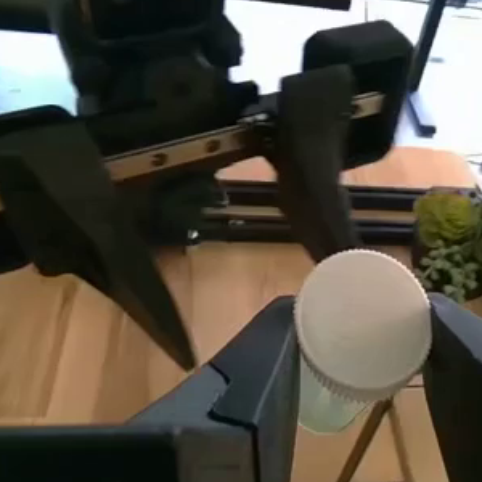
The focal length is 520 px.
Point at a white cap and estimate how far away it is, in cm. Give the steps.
Pixel: (362, 314)
Opposite edges: (362, 249), (362, 400)
Span in the image = 400 - 249 = 151 px
Actual span ≈ 2.8 cm
Distance = focal length · actual span / span in the image = 520 · 2.8 / 151 = 9.6 cm
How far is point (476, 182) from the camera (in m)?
0.674
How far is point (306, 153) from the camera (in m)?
0.186
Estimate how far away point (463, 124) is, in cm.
252.3
